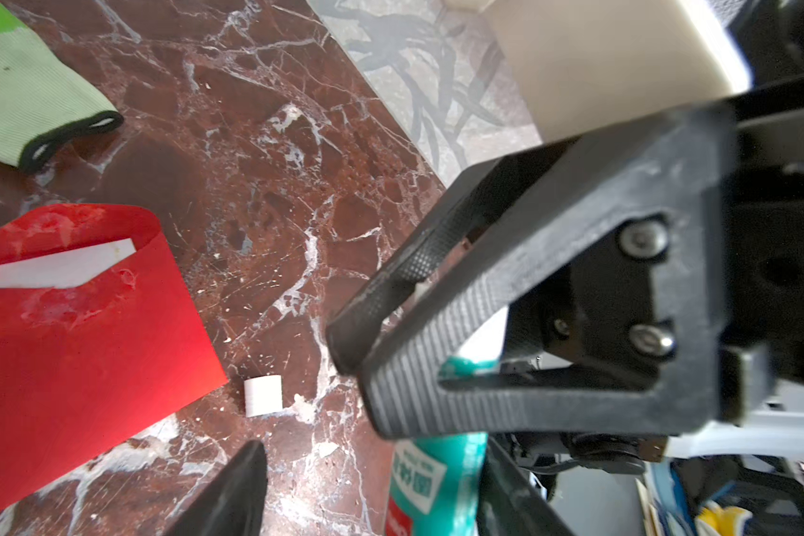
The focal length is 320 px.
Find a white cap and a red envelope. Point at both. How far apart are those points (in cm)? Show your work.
White cap: pixel (262, 395), depth ≈ 21.3 cm
Red envelope: pixel (62, 345), depth ≈ 17.3 cm
Difference across the image ≈ 10.4 cm
Depth difference = 21.3 - 17.3 = 4.0 cm
Straight-line distance = √(difference across the image² + depth difference²) = √(10.4² + 4.0²) = 11.1 cm
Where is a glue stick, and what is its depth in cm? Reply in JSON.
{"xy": [434, 489], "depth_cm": 7.7}
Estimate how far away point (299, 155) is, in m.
0.337
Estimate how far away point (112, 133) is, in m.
0.231
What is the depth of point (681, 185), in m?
0.062
